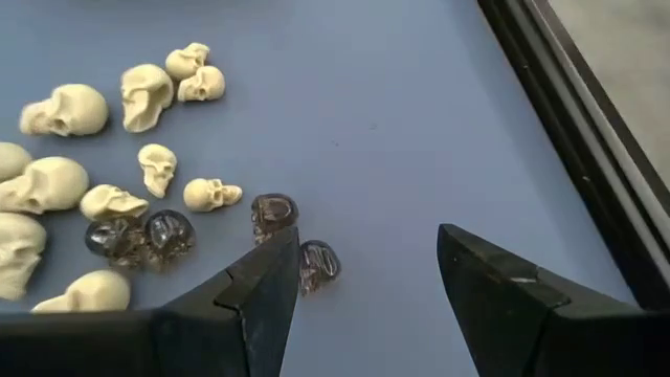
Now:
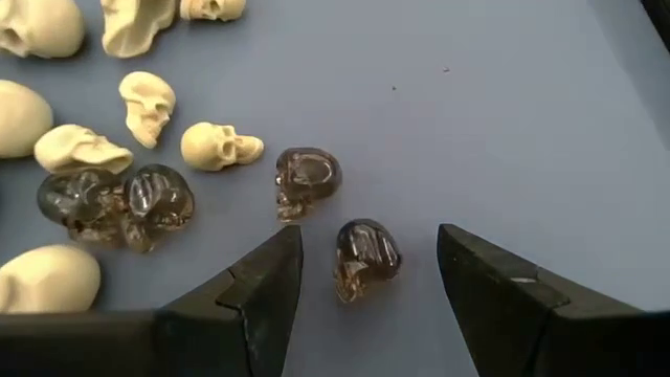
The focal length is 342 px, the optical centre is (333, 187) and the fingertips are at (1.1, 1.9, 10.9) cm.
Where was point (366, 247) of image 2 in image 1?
[315, 259]
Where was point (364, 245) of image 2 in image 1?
[314, 258]
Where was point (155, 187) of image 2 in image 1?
[168, 226]
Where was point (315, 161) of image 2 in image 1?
[278, 203]
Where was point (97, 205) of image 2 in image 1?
[128, 241]
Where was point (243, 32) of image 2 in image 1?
[224, 108]
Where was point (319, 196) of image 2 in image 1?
[282, 227]
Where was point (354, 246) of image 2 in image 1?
[307, 259]
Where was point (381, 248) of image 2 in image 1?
[325, 259]
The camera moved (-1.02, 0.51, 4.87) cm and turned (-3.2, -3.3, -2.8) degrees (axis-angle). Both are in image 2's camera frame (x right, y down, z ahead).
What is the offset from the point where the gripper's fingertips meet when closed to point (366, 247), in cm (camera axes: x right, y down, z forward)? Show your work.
Match in image 1: (315, 259)
Lens distortion: small
Without the rotation = (315, 259) rotated by (3.2, 3.3, 2.8) degrees = (332, 239)
Parallax in x = 332 − 366 = -34 px
Pixels from centre = 332 − 333 = -1 px
Depth = (focal length × move right − pixels from centre × move ahead) / parallax = (342 × (-1.02) − (-1) × 4.87) / (-34) = (-348.84 − (-4.87)) / (-34) = -343.97 / (-34) = 10.1 cm
Right of the camera = (x − centre x) × depth / focal length = (366 − 333) × 10.1 / 342 = 1.0 cm
Down from the camera = (y − centre y) × depth / focal length = (247 − 187) × 10.1 / 342 = 1.8 cm
Offset = (right, down, depth) − fingertips = (1.0, 1.8, 10.1) − (1.1, 1.9, 10.9) = (-0.1, -0.1, -0.8) cm
Would closing now pinch that exact spot? yes
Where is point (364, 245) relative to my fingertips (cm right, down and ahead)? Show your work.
Match in image 1: (314, 258)
Lens distortion: small
Without the rotation = (314, 258) rotated by (3.2, 3.3, 2.8) degrees = (331, 238)
Parallax in x = 331 − 364 = -33 px
Pixels from centre = 331 − 333 = -2 px
Depth = (focal length × move right − pixels from centre × move ahead) / parallax = (342 × (-1.02) − (-2) × 4.87) / (-33) = (-348.84 − (-9.74)) / (-33) = -339.1 / (-33) = 10.3 cm
Right of the camera = (x − centre x) × depth / focal length = (364 − 333) × 10.3 / 342 = 0.9 cm
Down from the camera = (y − centre y) × depth / focal length = (245 − 187) × 10.3 / 342 = 1.7 cm
Offset = (right, down, depth) − fingertips = (0.9, 1.7, 10.3) − (1.1, 1.9, 10.9) = (-0.2, -0.2, -0.6) cm
Would closing now pinch that exact spot? yes
